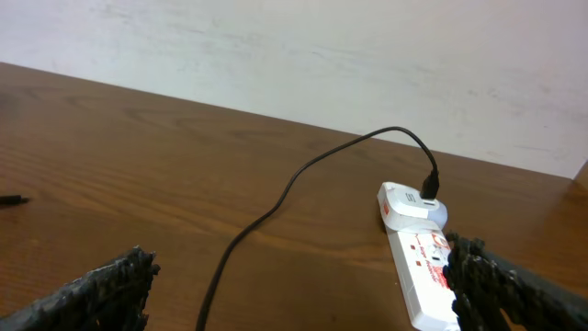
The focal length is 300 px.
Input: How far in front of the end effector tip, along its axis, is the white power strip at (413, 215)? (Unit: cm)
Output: Approx. 20.3 centimetres.
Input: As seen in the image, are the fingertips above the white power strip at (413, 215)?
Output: No.
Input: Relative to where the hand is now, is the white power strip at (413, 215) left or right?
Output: Easy: right.
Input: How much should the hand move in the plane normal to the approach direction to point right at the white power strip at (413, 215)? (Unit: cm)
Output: It's 13.3 centimetres to the right and 11.6 centimetres down.
